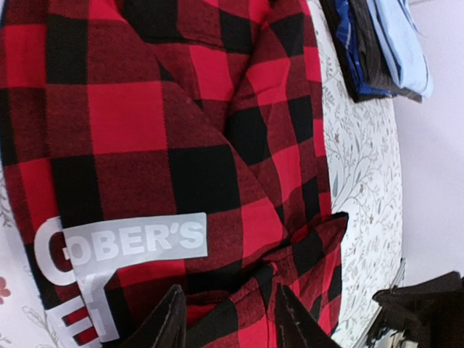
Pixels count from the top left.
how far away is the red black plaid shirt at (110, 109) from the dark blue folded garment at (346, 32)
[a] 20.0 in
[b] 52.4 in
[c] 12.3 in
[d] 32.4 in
c
